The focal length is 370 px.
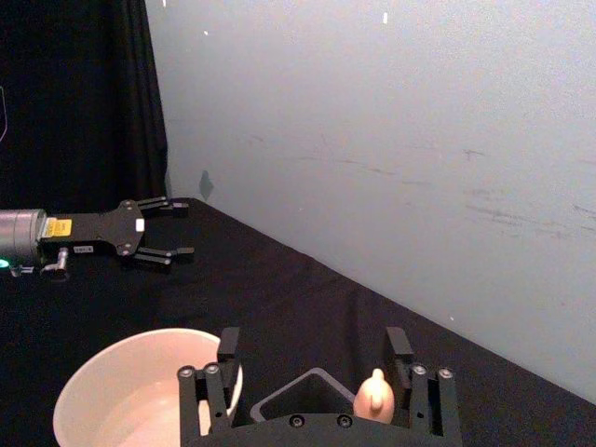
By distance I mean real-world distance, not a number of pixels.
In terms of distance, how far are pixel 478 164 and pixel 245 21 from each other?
1.523 ft

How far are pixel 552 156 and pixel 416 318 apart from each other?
24.1 cm

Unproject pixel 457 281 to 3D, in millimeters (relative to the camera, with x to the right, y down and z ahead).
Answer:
(195, 70, 441)

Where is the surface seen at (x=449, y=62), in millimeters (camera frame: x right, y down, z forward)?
(163, -172, 388)

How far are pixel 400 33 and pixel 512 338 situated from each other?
36.9 centimetres

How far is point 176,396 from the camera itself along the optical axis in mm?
328

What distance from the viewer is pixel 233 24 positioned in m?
0.653

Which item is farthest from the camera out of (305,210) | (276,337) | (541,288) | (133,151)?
(133,151)

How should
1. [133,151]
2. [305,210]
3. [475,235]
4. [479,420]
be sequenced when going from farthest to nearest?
[133,151]
[305,210]
[475,235]
[479,420]

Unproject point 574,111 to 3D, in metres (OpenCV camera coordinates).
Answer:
(0.243, -0.098, 0.317)

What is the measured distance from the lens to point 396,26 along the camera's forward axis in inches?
16.68

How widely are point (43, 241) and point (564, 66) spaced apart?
509 millimetres

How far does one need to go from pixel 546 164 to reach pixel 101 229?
17.67 inches

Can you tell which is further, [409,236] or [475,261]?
[409,236]

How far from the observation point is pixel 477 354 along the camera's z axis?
16.09 inches

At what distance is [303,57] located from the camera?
54.7 centimetres

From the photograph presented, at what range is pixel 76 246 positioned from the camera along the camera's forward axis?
372mm

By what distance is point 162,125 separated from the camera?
966 millimetres

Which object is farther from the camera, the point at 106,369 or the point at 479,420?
the point at 479,420

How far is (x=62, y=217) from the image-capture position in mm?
386

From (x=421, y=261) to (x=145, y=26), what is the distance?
0.858 meters

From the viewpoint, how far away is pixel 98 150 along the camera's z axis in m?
0.925

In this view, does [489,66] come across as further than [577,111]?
Yes
